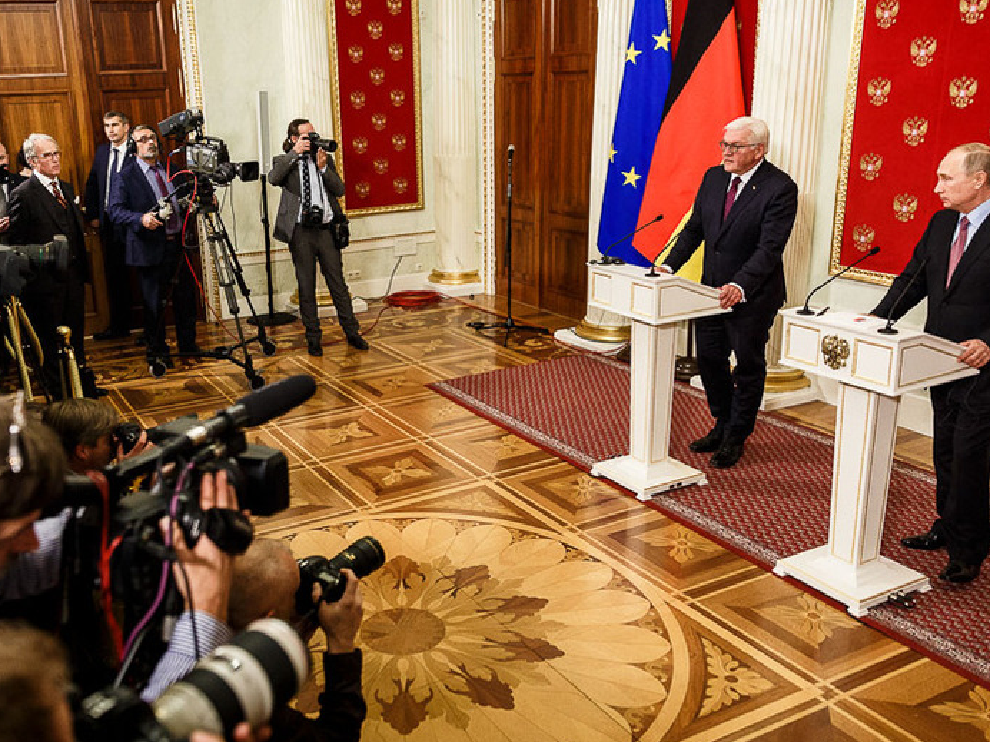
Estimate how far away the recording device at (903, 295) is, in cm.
315.1
